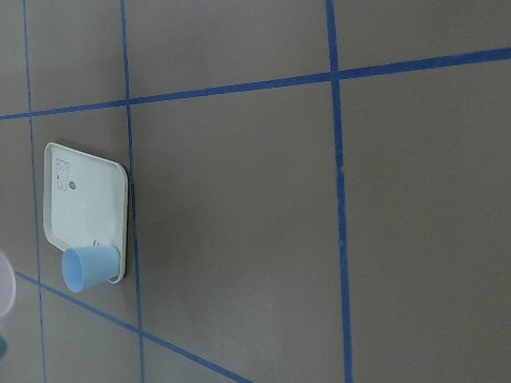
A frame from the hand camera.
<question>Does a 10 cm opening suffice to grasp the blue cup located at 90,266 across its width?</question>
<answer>yep</answer>
